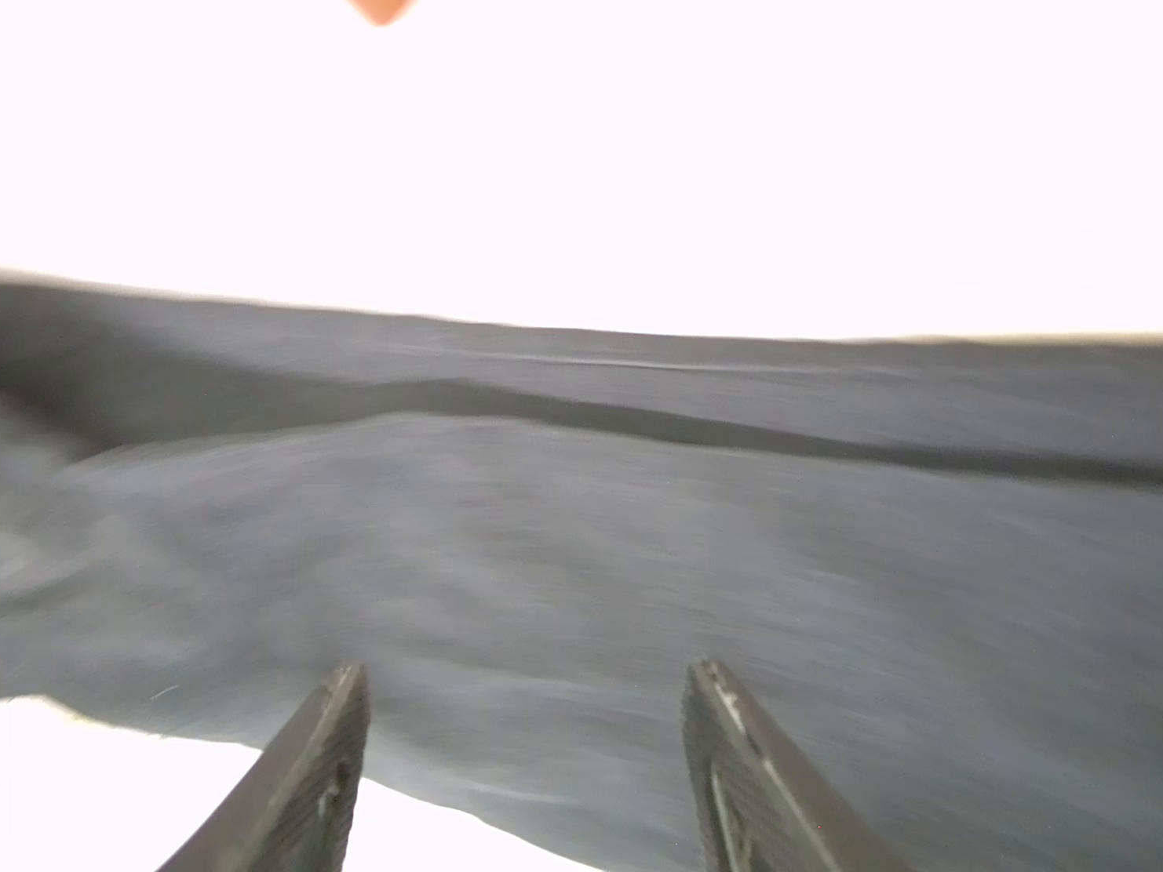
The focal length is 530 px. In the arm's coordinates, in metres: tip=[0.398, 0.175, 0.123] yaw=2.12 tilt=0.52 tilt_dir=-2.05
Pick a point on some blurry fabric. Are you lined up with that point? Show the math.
Blurry fabric: at (589, 541)
Spot straight below the gripper: (603, 535)
Gap right in the picture: about -0.004 m
Gap up in the picture: about -0.003 m
Picture right, in the arm's axes = (cos(yaw), sin(yaw)) = (cos(2.12), sin(2.12)) = (-0.522, 0.853)
Picture up, in the arm's axes = (-sin(yaw), cos(yaw)) = (-0.853, -0.522)
Move = gap right * picture right + gap up * picture up = -0.004 * (-0.522, 0.853) + (-0.003) * (-0.853, -0.522) = (0.005, -0.002) m
New position = tip + move = (0.398, 0.175) + (0.005, -0.002) = (0.403, 0.173) m
Length of the move = sqrt(0.005^2 + (-0.002)^2) = 0.005 m
Lined up (within 0.02 m)? 0.005 < 0.02, so yes
